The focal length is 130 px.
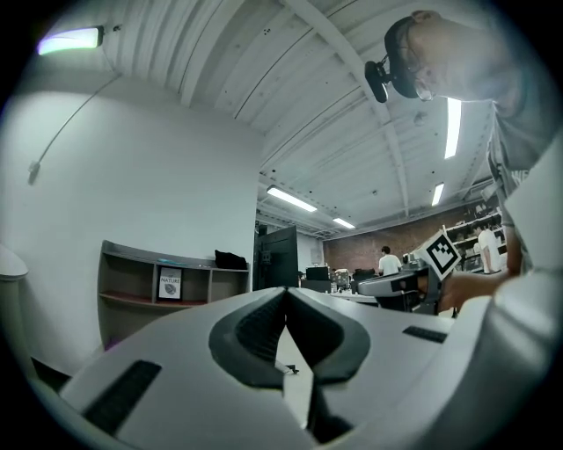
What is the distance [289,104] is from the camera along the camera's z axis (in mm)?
1158

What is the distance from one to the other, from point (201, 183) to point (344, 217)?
426.3 centimetres

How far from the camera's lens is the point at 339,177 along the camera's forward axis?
235.5cm

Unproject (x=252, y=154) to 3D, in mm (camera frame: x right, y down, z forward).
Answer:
(-328, -765, 1324)

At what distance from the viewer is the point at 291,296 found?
3.90 inches

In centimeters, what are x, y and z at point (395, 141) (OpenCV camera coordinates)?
(146.1, -107.8, 125.0)

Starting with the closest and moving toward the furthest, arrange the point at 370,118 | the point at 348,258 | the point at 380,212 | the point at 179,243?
the point at 179,243 < the point at 370,118 < the point at 380,212 < the point at 348,258

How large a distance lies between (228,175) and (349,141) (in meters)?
1.691

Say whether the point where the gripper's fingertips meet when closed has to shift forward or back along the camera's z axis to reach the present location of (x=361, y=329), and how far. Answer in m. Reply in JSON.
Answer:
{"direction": "back", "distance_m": 0.060}

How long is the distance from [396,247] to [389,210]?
137.0 centimetres

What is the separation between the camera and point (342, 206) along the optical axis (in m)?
3.460

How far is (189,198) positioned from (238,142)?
0.819 meters

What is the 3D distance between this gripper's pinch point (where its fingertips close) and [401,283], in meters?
0.193

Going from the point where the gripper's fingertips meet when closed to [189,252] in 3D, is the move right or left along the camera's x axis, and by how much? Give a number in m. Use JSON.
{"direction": "left", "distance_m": 0.608}

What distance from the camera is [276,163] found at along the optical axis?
205.0cm

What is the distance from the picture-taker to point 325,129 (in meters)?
1.455

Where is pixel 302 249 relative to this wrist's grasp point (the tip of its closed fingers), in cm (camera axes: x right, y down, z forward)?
(64.2, 79.5, 434.9)

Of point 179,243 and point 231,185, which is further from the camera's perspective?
point 231,185

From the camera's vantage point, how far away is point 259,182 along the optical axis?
225.6 cm

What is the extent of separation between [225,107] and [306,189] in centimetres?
207.9

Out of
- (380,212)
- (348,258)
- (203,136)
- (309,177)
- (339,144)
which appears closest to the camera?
(203,136)

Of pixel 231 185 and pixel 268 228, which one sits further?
pixel 268 228

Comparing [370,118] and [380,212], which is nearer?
[370,118]

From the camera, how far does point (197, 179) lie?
874 millimetres

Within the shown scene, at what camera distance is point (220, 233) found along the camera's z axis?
2.998ft

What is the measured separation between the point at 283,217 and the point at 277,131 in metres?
2.565

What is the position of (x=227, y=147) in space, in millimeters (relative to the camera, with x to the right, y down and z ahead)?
(-537, -747, 1119)
